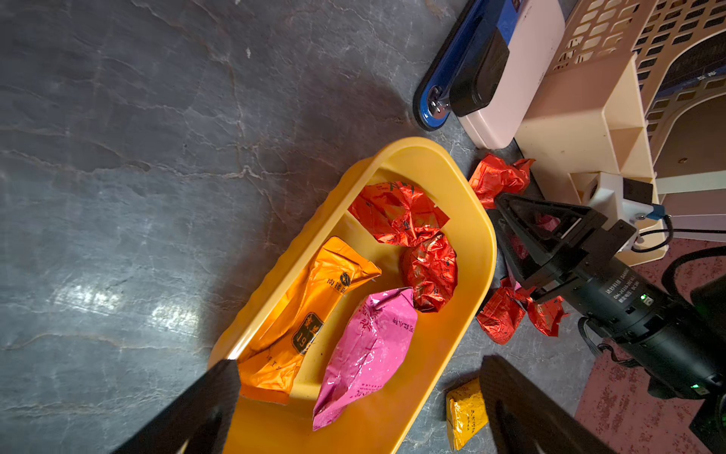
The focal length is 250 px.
<question>What forward advance puts the fingertips level with the orange tea bag seen at (309, 311)? Measure in cm. Digits only.</question>
<answer>8.0</answer>
<question>How far to the left or right of where the gripper is pointing is the orange tea bag seen at (309, 311)? Measure in cm. Digits only. Use signs: + is right.</question>
<answer>-3.8</answer>
